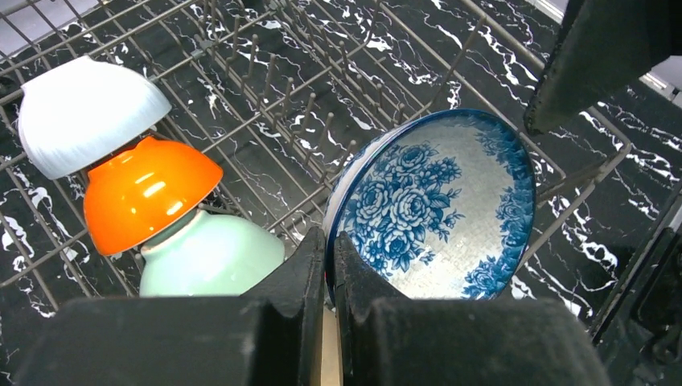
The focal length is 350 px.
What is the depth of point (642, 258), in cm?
40.2
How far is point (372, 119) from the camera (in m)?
0.43
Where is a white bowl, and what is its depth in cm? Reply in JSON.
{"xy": [93, 104], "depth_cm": 26.2}
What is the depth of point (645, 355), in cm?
36.7
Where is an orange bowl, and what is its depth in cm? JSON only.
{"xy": [154, 181], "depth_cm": 25.9}
